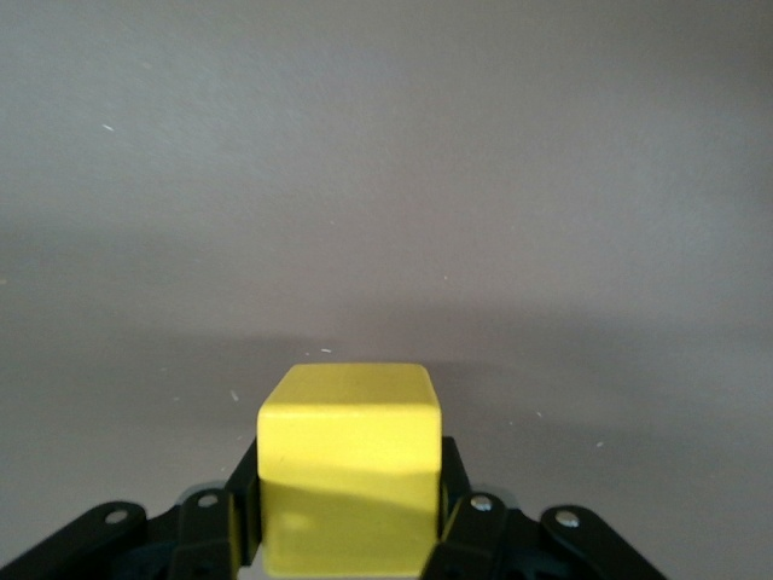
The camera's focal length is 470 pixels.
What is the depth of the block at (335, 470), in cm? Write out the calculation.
Real size ≈ 5.1 cm
Edge pixels: (257, 470), (440, 470)
Size in the image = 440 − 257 = 183 px
Distance = focal length × real size ÷ size in the image = 470 × 5.1 ÷ 183 = 13.1 cm
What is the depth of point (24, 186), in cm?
22.5
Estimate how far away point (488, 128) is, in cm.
22.0
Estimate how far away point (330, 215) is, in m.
0.23
